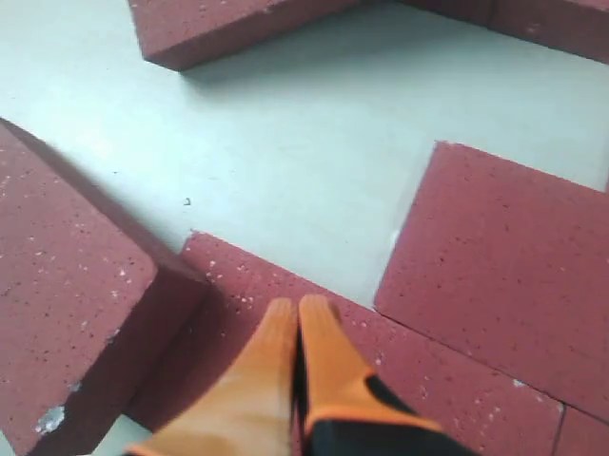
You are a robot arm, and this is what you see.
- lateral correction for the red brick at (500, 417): right
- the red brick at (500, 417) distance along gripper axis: 3.8 inches
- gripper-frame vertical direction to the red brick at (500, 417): down
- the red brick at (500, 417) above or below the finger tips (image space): below
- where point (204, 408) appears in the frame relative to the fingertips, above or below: below
